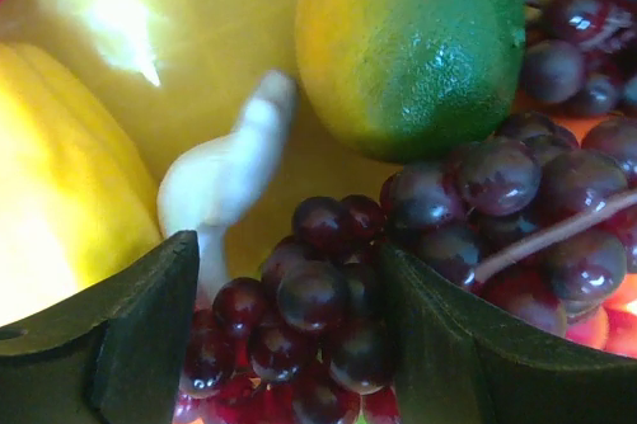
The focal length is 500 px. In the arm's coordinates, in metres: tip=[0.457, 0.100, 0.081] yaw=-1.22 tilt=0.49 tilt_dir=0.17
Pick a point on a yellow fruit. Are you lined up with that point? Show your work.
Yellow fruit: at (17, 194)
Where the gripper would land: (286, 247)
Gap right in the picture ≈ -0.072 m
Gap up in the picture ≈ 0.021 m
Picture right, in the arm's axes = (cos(yaw), sin(yaw)) = (cos(-1.22), sin(-1.22)) = (0.344, -0.939)
Picture up, in the arm's axes = (-sin(yaw), cos(yaw)) = (0.939, 0.344)
Move = gap right × picture right + gap up × picture up = -0.072 × (0.344, -0.939) + 0.021 × (0.939, 0.344) = (-0.005, 0.075) m
Target = tip + move = (0.457, 0.100) + (-0.005, 0.075) = (0.452, 0.175) m
Length of the move = √((-0.005)² + 0.075²) = 0.075 m
Lined up (within 0.02 m)? 0.075 ≥ 0.02, so no
